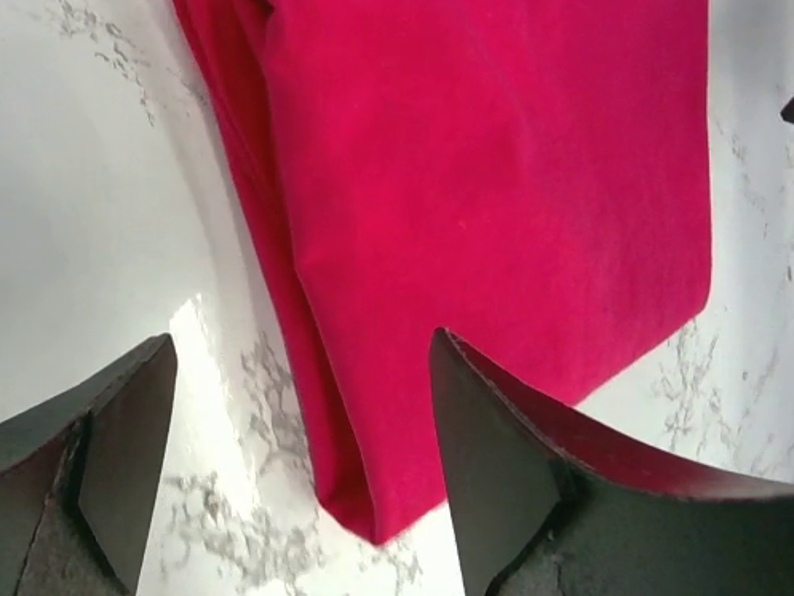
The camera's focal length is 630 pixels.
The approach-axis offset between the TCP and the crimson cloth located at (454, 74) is eighty-seven millimetres.
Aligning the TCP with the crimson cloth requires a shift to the right.
